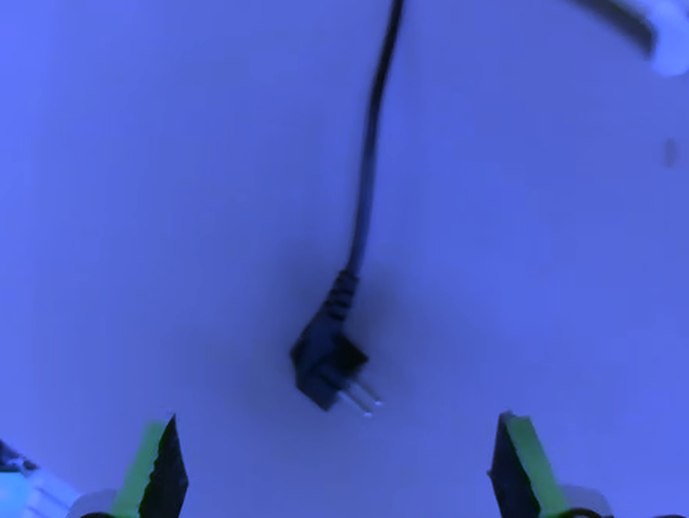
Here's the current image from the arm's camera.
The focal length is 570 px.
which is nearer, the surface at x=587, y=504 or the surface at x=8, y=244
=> the surface at x=587, y=504
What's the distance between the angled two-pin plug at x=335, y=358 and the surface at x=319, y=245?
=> around 2.4 inches
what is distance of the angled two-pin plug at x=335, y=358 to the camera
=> around 11.0 inches
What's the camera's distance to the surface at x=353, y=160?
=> around 11.6 inches
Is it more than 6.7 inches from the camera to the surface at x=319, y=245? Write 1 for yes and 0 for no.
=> 1
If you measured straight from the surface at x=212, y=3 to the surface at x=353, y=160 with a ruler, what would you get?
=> around 4.8 inches
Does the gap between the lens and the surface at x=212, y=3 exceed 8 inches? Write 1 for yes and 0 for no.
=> 1
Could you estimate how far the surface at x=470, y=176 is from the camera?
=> around 11.6 inches
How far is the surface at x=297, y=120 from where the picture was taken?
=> around 11.6 inches
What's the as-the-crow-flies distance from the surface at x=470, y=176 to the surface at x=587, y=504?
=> around 8.6 inches
